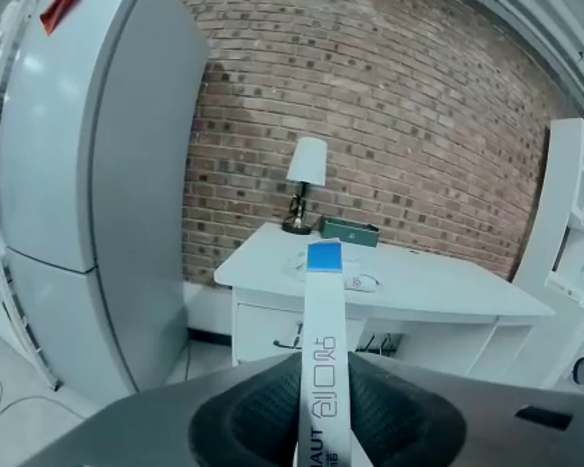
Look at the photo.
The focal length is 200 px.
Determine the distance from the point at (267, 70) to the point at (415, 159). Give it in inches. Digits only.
33.1

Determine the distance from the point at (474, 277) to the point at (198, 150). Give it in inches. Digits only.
55.6

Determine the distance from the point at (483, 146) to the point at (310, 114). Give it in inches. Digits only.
40.9

